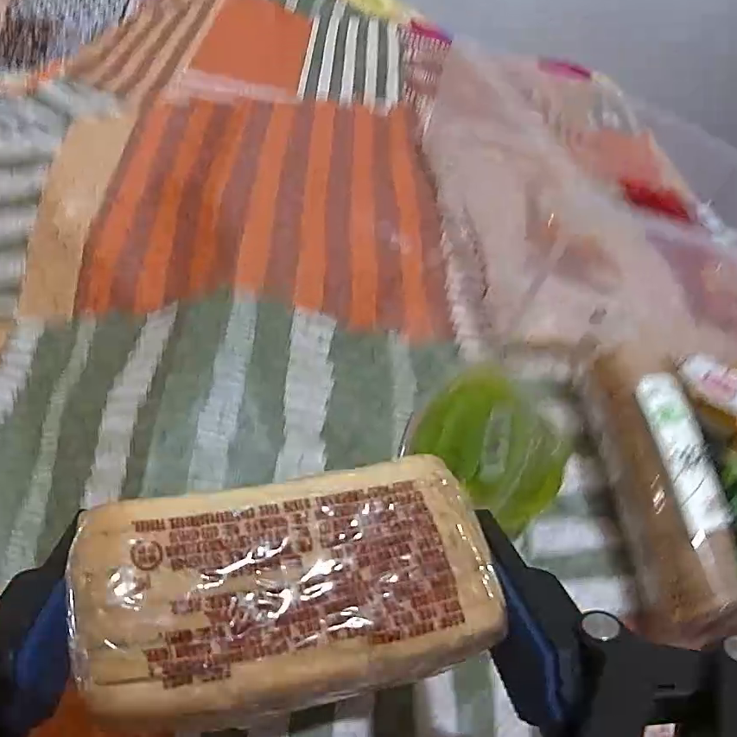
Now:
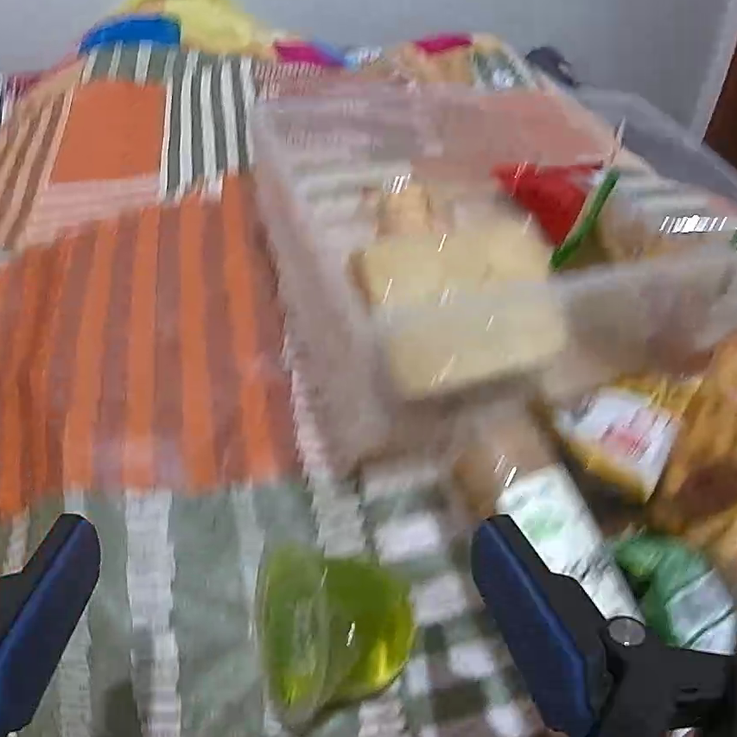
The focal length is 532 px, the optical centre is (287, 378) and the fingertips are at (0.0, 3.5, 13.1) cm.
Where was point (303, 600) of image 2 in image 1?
[502, 405]
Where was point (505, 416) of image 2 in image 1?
[638, 334]
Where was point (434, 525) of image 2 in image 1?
[566, 413]
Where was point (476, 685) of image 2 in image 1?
[589, 554]
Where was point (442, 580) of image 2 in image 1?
[571, 457]
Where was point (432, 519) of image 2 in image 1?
[564, 407]
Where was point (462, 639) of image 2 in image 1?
[578, 514]
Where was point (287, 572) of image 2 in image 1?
[485, 383]
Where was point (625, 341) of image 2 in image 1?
[720, 319]
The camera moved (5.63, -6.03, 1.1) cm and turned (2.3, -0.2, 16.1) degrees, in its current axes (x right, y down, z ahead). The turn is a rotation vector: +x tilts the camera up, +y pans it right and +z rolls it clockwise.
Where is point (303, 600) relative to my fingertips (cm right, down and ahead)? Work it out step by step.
In image 1: (502, 405)
Lens distortion: small
Without the rotation = (502, 405) rotated by (-2.3, 0.2, -16.1) degrees = (506, 365)
Parallax in y = 365 - 600 = -235 px
Pixels from centre = 365 - 378 = -13 px
Depth = (focal length * move down - pixels from centre * move ahead) / parallax = (532 * (-6.03) - (-13) * 1.1) / (-235) = (-3207.96 - (-14.3)) / (-235) = -3193.66 / (-235) = 13.6 cm
Right of the camera ~ 0.4 cm
Down from the camera ~ 6.1 cm
Offset = (right, down, depth) - fingertips = (0.4, 6.1, 13.6) - (0.0, 3.5, 13.1) = (0.4, 2.6, 0.5) cm
Between the fingers? no
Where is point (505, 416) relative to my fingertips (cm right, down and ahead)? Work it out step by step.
In image 1: (638, 334)
Lens distortion: too large to triangulate
Estimated depth ~ 16.3 cm
Right of the camera ~ 7.1 cm
Down from the camera ~ 1.2 cm
Offset = (right, down, depth) - fingertips = (7.1, 1.2, 16.3) - (0.0, 3.5, 13.1) = (7.1, -2.3, 3.2) cm
Between the fingers? no
